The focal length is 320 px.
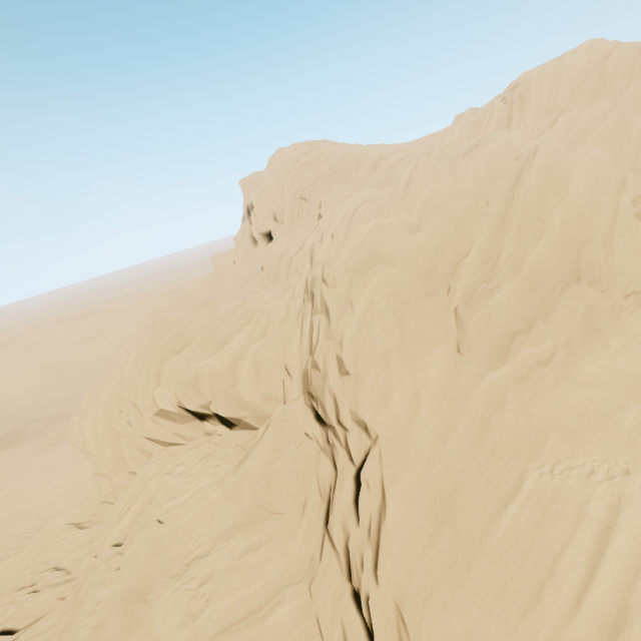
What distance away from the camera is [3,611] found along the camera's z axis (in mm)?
12977

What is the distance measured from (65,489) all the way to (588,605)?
45676 mm

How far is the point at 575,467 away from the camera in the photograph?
7.57m

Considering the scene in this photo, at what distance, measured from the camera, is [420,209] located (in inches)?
473

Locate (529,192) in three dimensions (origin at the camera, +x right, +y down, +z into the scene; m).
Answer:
(7.61, -4.65, 11.68)

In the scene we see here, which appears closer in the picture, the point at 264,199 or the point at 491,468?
the point at 491,468

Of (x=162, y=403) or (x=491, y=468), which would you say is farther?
(x=162, y=403)

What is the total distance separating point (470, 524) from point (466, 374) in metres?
3.74

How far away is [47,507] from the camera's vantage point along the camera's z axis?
32906 millimetres

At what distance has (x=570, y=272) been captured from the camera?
1107cm

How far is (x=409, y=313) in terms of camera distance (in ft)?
33.0

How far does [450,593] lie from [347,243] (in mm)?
9308

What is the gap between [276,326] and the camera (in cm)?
1384

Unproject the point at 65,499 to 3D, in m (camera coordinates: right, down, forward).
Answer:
(-26.82, 18.81, 33.72)

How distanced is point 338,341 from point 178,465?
10.3 metres

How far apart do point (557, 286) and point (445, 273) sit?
355 cm

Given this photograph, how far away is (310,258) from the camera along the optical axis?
13727 millimetres

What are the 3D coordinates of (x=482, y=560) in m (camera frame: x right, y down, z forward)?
(3.59, 5.32, 7.11)

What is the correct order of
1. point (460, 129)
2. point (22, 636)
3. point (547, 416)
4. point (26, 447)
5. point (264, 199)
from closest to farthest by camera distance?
1. point (547, 416)
2. point (22, 636)
3. point (460, 129)
4. point (264, 199)
5. point (26, 447)

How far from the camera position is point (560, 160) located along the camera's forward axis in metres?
11.8

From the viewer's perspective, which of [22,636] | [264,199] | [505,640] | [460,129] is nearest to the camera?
[505,640]

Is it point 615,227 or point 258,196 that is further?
point 258,196

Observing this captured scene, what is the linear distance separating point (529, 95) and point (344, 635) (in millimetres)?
23057
